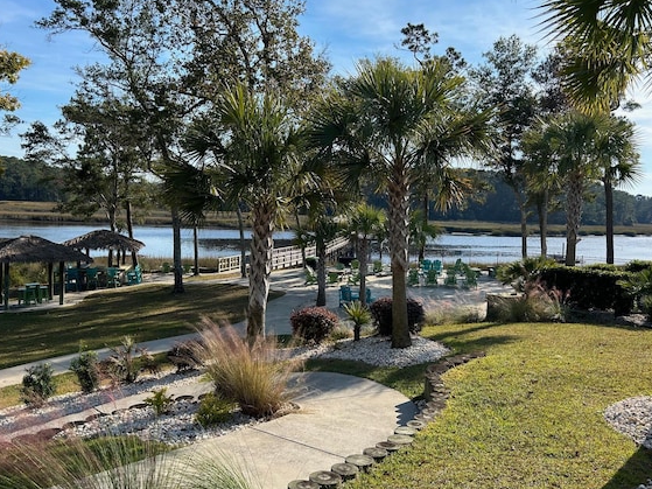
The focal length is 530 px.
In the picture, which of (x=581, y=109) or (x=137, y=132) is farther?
(x=137, y=132)

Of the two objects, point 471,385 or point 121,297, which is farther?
point 121,297

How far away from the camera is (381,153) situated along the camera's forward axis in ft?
30.5

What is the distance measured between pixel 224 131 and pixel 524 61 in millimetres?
24404

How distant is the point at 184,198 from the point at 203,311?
9.21m

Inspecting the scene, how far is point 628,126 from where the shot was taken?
16.5 metres

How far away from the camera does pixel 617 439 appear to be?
188 inches

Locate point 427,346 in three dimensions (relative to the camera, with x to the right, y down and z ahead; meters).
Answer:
(1.89, 1.89, 9.77)

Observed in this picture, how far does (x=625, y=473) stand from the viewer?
13.4ft

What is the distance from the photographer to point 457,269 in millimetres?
24447

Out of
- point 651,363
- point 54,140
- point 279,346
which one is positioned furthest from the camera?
point 54,140

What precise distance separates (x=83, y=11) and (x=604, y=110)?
64.9 feet

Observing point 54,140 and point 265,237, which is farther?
point 54,140

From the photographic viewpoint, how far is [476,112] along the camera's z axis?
9.25 metres

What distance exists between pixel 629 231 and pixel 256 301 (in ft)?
268

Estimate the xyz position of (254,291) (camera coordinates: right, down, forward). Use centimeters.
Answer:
(-120, 79, 896)

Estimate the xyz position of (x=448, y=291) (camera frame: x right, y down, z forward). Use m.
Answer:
(4.90, 1.87, 21.00)

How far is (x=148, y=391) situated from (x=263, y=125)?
173 inches

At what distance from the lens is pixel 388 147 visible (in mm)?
9162

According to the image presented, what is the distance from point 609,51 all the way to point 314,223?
17.9ft

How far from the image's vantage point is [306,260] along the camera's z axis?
27.2 metres

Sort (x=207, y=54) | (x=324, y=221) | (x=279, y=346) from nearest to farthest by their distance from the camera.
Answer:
1. (x=279, y=346)
2. (x=324, y=221)
3. (x=207, y=54)

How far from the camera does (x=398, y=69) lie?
29.2 ft
